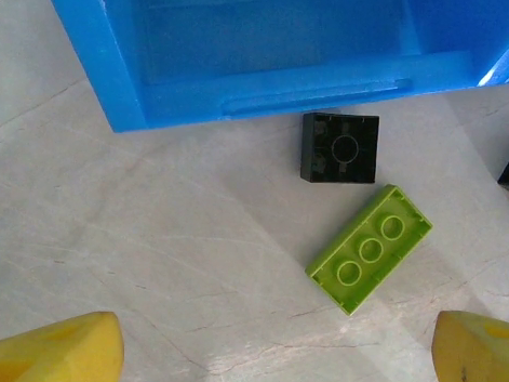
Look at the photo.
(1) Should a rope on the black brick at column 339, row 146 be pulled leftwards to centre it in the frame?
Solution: yes
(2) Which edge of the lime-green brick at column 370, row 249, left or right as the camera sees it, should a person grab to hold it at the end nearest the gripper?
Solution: left
